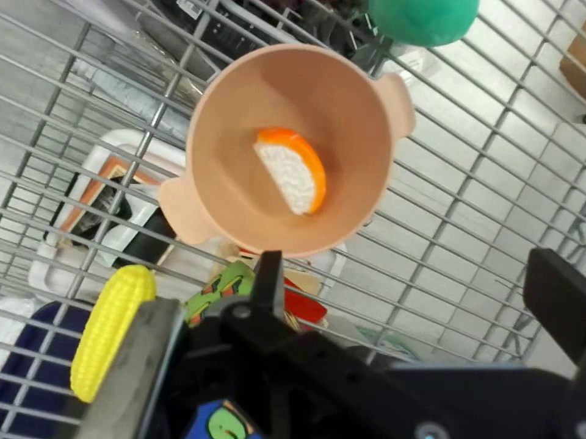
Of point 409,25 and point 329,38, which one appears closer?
point 409,25

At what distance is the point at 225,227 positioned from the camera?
9.89 inches

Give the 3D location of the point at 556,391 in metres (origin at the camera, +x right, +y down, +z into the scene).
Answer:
(0.053, 0.035, 0.086)

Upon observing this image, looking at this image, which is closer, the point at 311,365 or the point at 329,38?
the point at 311,365

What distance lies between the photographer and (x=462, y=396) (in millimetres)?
86

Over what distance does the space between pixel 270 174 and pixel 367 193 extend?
0.210 ft

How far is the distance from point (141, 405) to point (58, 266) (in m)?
0.602

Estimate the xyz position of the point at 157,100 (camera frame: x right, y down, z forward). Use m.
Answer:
(-0.231, -0.204, 0.788)

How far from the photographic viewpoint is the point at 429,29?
0.265 meters

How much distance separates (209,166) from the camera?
10.39 inches

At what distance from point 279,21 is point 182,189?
1.833ft

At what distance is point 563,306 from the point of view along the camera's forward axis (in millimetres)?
132

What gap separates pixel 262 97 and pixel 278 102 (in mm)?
12

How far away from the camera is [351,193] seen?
27.4 cm

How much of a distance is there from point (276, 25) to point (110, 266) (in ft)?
1.490

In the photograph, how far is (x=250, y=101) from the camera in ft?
0.874

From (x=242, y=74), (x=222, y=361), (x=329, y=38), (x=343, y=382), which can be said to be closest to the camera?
(x=343, y=382)

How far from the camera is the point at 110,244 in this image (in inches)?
25.22

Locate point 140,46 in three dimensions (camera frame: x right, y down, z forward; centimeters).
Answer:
(-24.7, -28.3, 75.6)

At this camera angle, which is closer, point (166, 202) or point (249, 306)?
point (249, 306)

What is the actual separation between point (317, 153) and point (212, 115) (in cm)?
7.4

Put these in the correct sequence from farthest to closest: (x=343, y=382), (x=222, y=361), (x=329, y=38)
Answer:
(x=329, y=38) > (x=222, y=361) > (x=343, y=382)

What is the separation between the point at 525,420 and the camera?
0.079m
